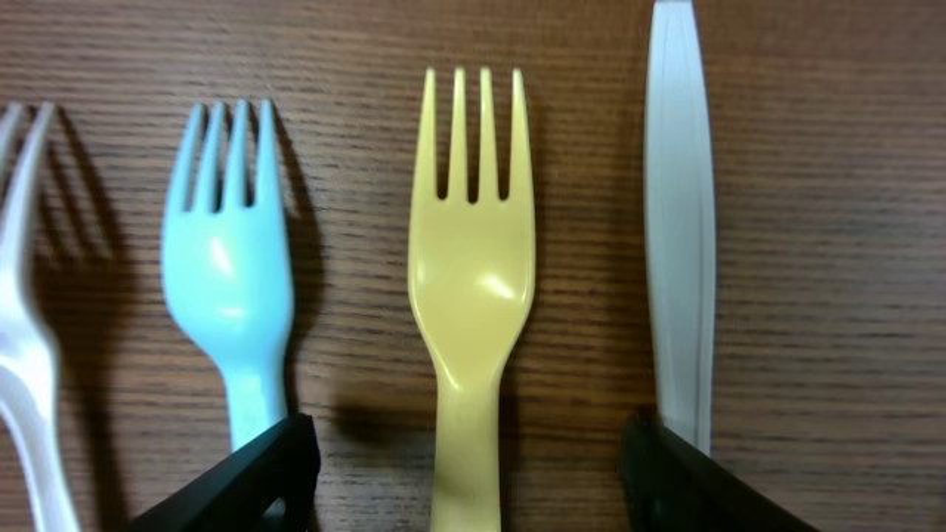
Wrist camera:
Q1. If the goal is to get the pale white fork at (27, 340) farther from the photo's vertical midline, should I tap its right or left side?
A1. right

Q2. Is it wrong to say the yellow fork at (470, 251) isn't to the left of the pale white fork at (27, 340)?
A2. no

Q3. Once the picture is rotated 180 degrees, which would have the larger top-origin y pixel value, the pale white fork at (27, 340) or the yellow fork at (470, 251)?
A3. the yellow fork

